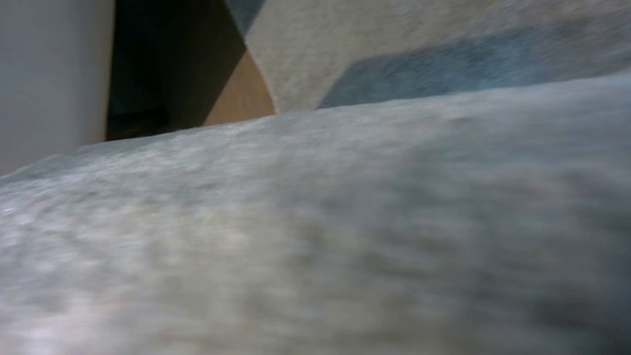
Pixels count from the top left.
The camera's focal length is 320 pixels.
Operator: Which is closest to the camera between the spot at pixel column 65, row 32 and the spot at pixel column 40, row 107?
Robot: spot at pixel column 65, row 32
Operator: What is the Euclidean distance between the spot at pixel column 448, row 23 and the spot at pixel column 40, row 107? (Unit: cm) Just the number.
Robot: 32.6
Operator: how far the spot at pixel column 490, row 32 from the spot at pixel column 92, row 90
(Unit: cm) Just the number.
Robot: 32.3
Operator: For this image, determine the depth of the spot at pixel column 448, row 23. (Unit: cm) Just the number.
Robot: 18.5
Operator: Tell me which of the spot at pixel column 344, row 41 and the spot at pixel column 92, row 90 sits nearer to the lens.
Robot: spot at pixel column 344, row 41
